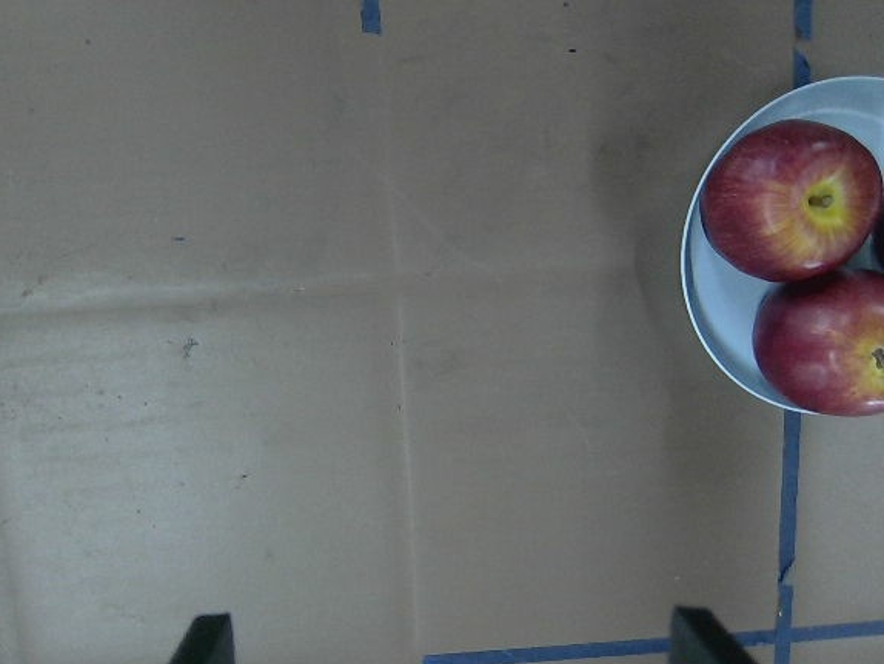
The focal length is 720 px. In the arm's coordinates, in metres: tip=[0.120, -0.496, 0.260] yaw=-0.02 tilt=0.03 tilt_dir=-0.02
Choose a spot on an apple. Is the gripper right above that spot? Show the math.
Apple: pixel (789, 204)
Where the gripper would land: (405, 424)
Error right in the image ≈ 0.180 m
Error up in the image ≈ 0.115 m
Image right, in the arm's axes = (cos(yaw), sin(yaw)) = (cos(-0.02), sin(-0.02)) = (1.000, -0.020)
Image up, in the arm's axes = (-sin(yaw), cos(yaw)) = (0.020, 1.000)
Move = error right · image right + error up · image up = 0.180 · (1.000, -0.020) + 0.115 · (0.020, 1.000) = (0.182, 0.111) m
New position = tip + move = (0.120, -0.496) + (0.182, 0.111) = (0.302, -0.385) m
Length of the move = √(0.182² + 0.111²) = 0.213 m
Lined up (within 0.02 m)? 0.213 ≥ 0.02, so no
